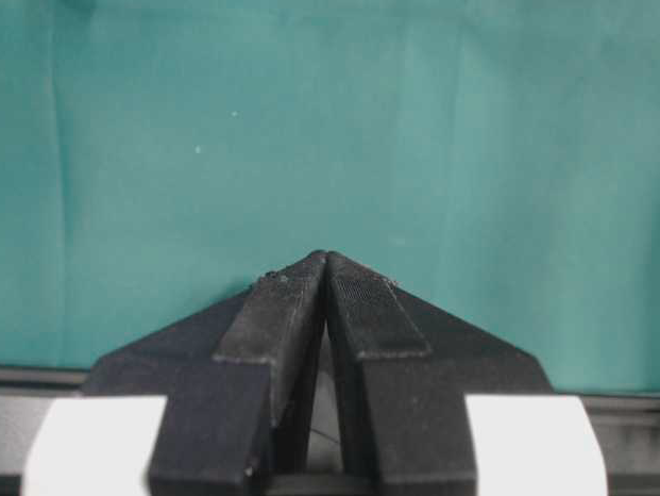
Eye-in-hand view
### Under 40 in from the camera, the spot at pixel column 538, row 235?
yes

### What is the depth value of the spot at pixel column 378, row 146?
Roughly 17.1 in from the viewpoint.

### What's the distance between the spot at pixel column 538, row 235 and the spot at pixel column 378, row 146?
They're about 4.8 in apart.

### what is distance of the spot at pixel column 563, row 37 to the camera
That's 16.7 in.

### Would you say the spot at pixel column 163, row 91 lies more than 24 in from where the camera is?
no

